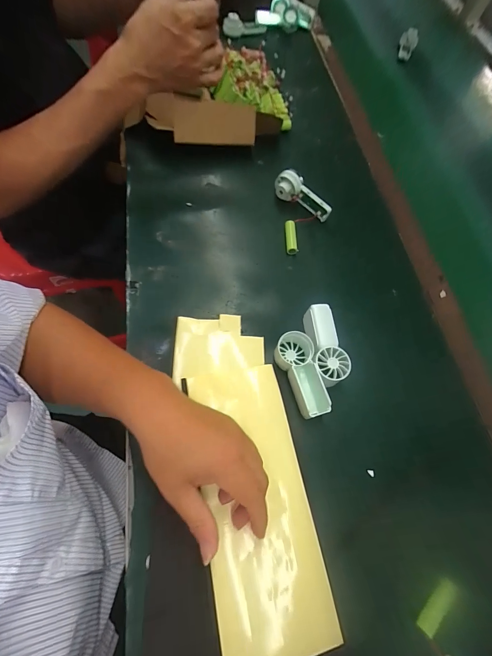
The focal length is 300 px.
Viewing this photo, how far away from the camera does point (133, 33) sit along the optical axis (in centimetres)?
38.3

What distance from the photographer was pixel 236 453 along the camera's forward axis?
0.248 metres

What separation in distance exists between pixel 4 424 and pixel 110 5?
2.104 feet

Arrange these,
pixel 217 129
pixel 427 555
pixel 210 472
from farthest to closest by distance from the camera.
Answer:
pixel 217 129
pixel 427 555
pixel 210 472

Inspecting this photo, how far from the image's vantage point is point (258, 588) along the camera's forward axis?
267mm

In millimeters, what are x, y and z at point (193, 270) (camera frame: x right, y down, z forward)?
(-70, -76, 402)

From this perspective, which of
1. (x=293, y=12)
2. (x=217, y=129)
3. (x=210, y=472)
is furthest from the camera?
(x=293, y=12)

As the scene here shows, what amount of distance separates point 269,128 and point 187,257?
0.910 feet

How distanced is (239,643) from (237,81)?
71.1 cm

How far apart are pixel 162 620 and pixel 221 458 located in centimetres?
18.2

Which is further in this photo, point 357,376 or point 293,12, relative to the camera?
point 293,12

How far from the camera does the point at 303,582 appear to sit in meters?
0.270

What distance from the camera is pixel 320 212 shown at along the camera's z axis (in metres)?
0.449

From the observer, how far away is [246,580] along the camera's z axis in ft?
0.887

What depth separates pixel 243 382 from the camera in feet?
1.124

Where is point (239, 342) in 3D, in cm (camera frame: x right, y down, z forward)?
(-0.7, 1.7, 35.7)

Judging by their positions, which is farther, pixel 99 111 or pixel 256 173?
pixel 256 173

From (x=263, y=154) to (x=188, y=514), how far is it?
0.506m

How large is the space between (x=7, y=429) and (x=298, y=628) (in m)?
0.291

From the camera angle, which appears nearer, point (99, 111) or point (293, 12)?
point (99, 111)

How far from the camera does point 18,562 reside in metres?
0.215

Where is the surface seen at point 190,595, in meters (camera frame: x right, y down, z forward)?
(-0.054, 0.258, 0.293)

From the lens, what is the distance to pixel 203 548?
0.238 m
